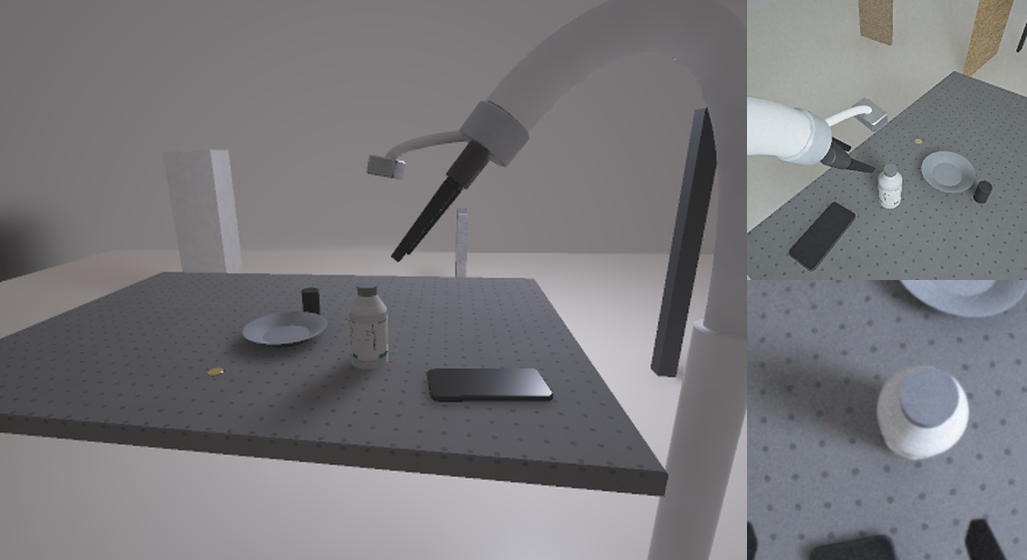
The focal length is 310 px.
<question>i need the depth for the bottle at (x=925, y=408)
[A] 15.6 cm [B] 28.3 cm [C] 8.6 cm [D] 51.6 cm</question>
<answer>A</answer>
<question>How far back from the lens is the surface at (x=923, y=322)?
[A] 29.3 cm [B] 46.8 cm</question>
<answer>A</answer>
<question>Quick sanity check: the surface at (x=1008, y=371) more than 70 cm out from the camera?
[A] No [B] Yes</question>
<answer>A</answer>
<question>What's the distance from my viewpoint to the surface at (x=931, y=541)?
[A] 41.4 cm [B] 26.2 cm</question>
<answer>B</answer>
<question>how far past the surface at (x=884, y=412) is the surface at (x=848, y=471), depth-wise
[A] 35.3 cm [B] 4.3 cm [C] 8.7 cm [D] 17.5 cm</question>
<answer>C</answer>
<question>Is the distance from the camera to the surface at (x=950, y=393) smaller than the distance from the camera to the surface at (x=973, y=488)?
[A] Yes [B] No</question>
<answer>A</answer>
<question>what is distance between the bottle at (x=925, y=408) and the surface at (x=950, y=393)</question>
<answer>1.5 cm</answer>
